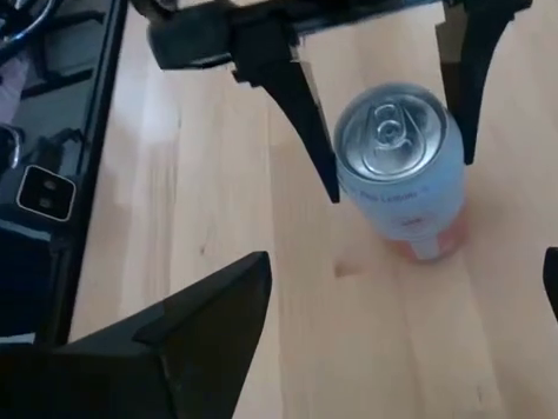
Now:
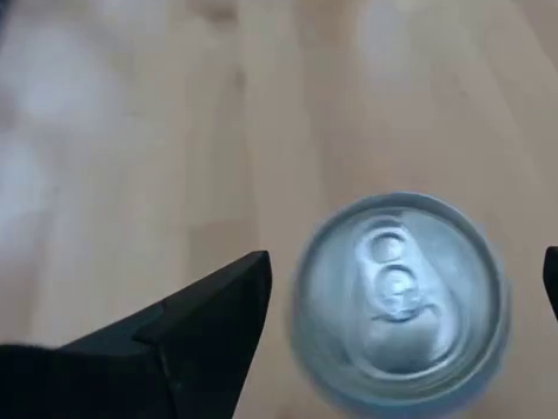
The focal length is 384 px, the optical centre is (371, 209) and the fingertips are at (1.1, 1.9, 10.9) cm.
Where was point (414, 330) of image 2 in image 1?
[398, 153]
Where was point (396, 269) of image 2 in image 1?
[390, 123]
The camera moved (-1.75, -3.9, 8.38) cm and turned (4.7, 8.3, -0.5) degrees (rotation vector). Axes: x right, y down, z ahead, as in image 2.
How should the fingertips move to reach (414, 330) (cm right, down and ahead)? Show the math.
Same point in image 1: (398, 153)
Lens distortion: small
With the camera's turn undone = (398, 153) rotated by (-4.7, -8.3, 0.5) degrees = (343, 185)
Disparity in y = 185 - 330 = -145 px
Pixels from centre = 185 - 209 = -24 px
Depth = (focal length * move down - pixels from centre * move ahead) / disparity = (384 * (-3.9) - (-24) * 8.38) / (-145) = (-1497.6 - (-201.12)) / (-145) = -1296.48 / (-145) = 8.9 cm
Right of the camera = (x - centre x) * depth / focal length = (414 - 371) * 8.9 / 384 = 1.0 cm
Down from the camera = (y - centre y) * depth / focal length = (330 - 209) * 8.9 / 384 = 2.8 cm
From the fingertips = (right, down, depth) - fingertips = (1.0, 2.8, 8.9) - (1.1, 1.9, 10.9) = (-0.1, 0.9, -2.0) cm
If I closed now, would that point be between the fingertips? yes
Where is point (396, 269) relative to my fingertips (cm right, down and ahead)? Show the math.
Same point in image 1: (390, 123)
Lens distortion: small
With the camera's turn undone = (390, 123) rotated by (-4.7, -8.3, 0.5) degrees = (335, 155)
Disparity in y = 155 - 269 = -114 px
Pixels from centre = 155 - 209 = -54 px
Depth = (focal length * move down - pixels from centre * move ahead) / disparity = (384 * (-3.9) - (-54) * 8.38) / (-114) = (-1497.6 - (-452.52)) / (-114) = -1045.08 / (-114) = 9.2 cm
Right of the camera = (x - centre x) * depth / focal length = (396 - 371) * 9.2 / 384 = 0.6 cm
Down from the camera = (y - centre y) * depth / focal length = (269 - 209) * 9.2 / 384 = 1.4 cm
From the fingertips = (right, down, depth) - fingertips = (0.6, 1.4, 9.2) - (1.1, 1.9, 10.9) = (-0.5, -0.5, -1.7) cm
If I closed now, would that point be between the fingertips? yes
